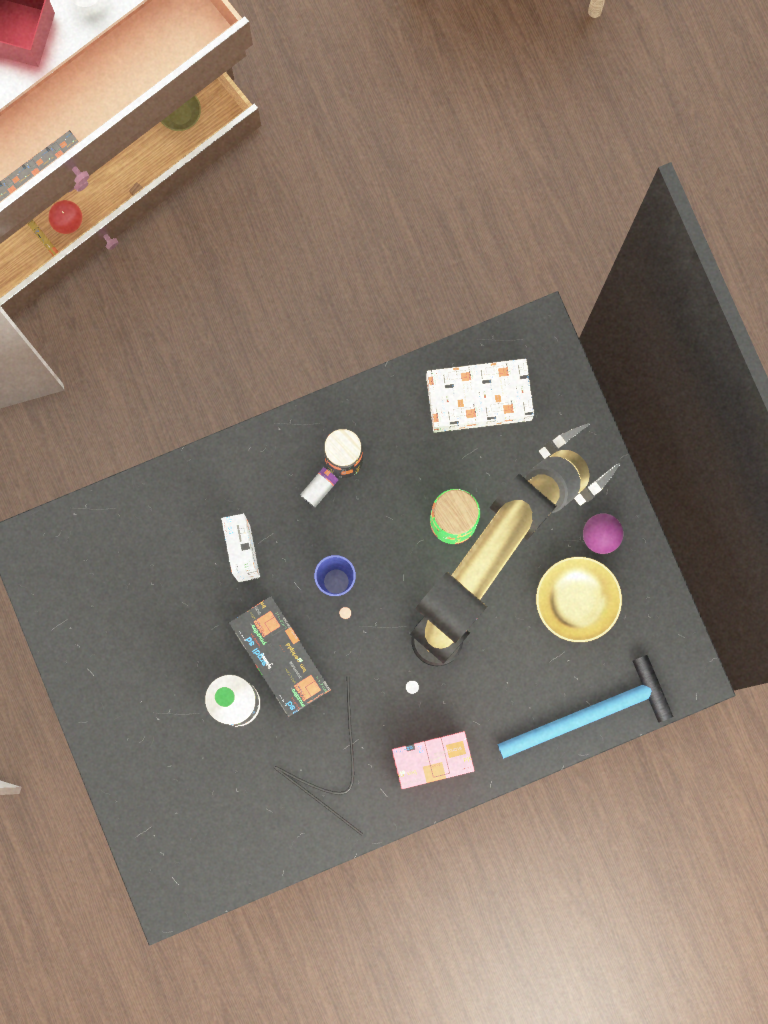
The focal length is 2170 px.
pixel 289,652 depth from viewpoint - 11.6 ft.
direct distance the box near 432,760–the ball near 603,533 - 1.5 ft.
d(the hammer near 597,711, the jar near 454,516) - 1.3 ft.
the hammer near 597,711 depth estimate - 11.7 ft.
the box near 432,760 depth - 11.5 ft.
